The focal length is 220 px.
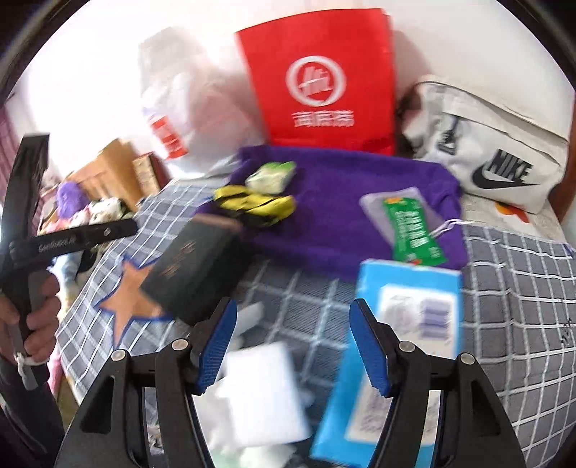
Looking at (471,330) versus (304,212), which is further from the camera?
(304,212)

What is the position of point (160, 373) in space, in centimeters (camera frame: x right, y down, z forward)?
(-4.3, 4.2, 5.5)

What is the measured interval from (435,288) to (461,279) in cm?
9.7

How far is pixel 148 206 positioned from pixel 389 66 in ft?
1.695

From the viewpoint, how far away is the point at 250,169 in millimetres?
364

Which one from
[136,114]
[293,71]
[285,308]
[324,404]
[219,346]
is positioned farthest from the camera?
[136,114]

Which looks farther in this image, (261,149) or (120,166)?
(120,166)

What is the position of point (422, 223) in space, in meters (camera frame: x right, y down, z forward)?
(0.155, -0.026, 0.232)

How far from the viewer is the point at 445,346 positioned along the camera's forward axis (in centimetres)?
11.4

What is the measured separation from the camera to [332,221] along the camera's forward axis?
0.914ft

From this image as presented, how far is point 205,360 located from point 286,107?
365 mm

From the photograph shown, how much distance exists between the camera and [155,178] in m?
0.704

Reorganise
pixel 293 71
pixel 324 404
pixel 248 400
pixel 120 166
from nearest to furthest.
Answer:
1. pixel 248 400
2. pixel 324 404
3. pixel 293 71
4. pixel 120 166

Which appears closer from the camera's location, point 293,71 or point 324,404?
point 324,404

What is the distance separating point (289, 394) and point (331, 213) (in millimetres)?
222

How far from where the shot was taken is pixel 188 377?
0.060m

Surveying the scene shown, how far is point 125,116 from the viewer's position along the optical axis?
1.814ft

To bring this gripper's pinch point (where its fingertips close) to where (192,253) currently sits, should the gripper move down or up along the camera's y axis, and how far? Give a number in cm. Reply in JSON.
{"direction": "up", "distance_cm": 2.7}

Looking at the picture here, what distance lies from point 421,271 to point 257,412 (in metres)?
0.161

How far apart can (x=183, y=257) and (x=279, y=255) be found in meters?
0.104

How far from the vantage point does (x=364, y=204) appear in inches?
11.08

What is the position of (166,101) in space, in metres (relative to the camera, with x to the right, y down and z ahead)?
(-0.208, -0.238, 0.268)

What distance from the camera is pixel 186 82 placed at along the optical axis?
252 millimetres

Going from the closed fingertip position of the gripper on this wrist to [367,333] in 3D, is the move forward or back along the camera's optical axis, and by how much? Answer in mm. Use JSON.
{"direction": "back", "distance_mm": 42}

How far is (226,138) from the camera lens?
35.5 cm

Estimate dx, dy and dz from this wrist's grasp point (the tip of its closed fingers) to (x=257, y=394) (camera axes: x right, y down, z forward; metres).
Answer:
(-0.025, 0.069, 0.001)

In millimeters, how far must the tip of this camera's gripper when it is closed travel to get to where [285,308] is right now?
97
